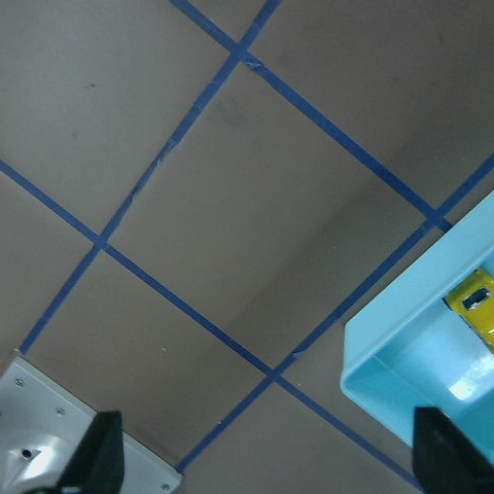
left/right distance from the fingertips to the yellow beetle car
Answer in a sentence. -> It's 215 millimetres to the right.
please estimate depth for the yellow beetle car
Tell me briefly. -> 433 millimetres or so.
